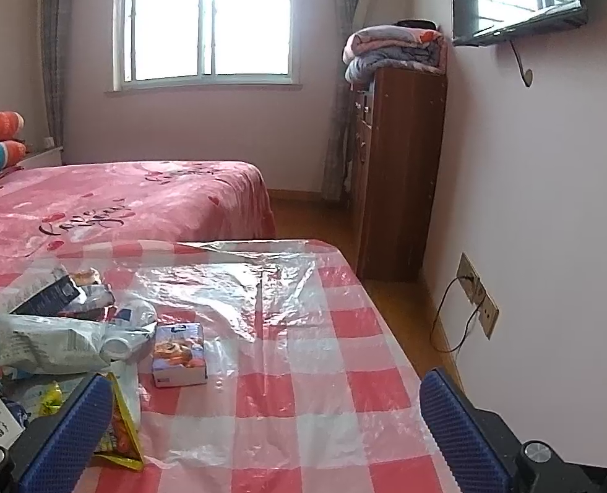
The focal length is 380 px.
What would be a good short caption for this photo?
Packages on a table in a bedroom

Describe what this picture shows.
A gripper's view of a bedroom, with assorted packages on a covered table in front of a bed, a tall cabinet and a window.

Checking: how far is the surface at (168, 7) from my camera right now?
roughly 2.4 m

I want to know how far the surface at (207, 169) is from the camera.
roughly 1.6 m

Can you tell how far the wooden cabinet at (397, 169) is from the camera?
roughly 1.6 m

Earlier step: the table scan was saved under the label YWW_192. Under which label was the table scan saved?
The table scan was saved under the label YWW_192.

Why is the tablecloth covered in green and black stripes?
It isn't; the tablecloth has a red and white check pattern.

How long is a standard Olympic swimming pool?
A standard Olympic swimming pool is 50 metres long.

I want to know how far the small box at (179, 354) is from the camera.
roughly 0.3 m

